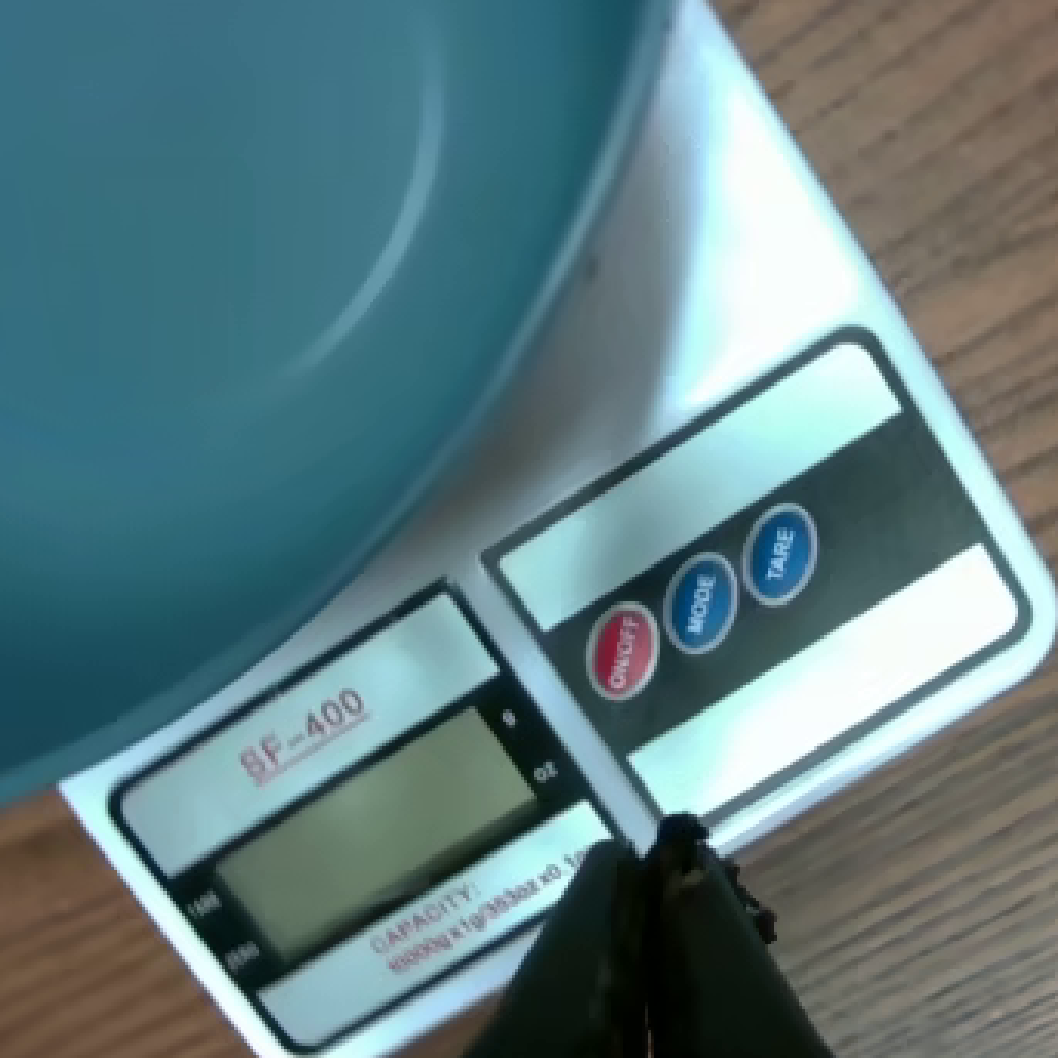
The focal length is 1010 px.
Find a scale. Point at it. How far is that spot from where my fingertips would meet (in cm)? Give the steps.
Where the fingertips would meet: pixel (652, 893), depth: about 9.5 cm
Scale: pixel (710, 587), depth: about 15.5 cm
Forward = object depth - fingertip depth = 15.5 - 9.5 = 6.0 cm
Right of the fingertips: about 0.8 cm
Down from the fingertips: about -2.6 cm
Total distance = sqrt(forward^2 + right^2 + down^2) = sqrt(6.0^2 + 0.8^2 + (-2.6)^2) = 6.6 cm
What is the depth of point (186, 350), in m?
0.134
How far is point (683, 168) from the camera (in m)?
0.149
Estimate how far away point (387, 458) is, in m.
0.126
